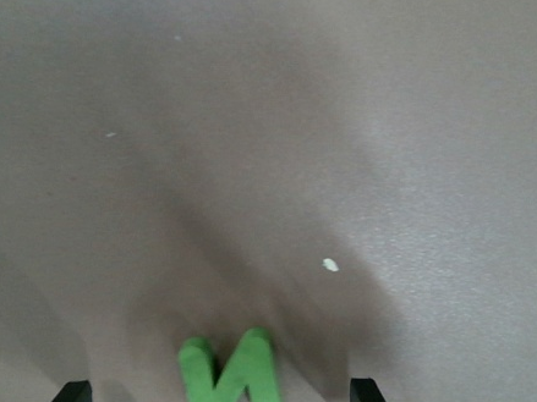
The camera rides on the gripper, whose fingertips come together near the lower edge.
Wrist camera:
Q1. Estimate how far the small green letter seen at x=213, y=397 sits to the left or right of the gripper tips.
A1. 0.2 centimetres left.

